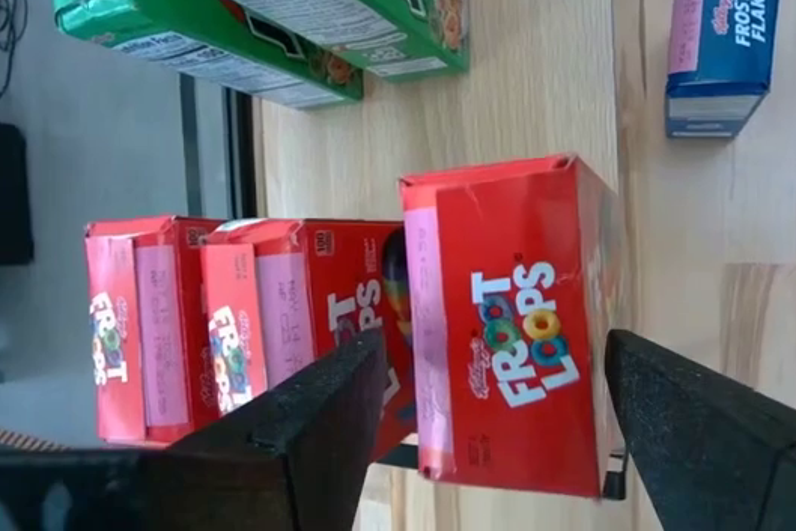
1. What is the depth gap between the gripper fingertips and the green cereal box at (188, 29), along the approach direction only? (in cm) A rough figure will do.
About 8cm
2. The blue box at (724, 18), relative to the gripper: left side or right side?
Right
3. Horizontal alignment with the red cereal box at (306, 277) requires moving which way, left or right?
Left
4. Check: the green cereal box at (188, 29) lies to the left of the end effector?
Yes
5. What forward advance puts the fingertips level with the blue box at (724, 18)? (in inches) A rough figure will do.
About 5in
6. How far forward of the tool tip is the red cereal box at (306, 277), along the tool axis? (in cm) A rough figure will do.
About 2cm
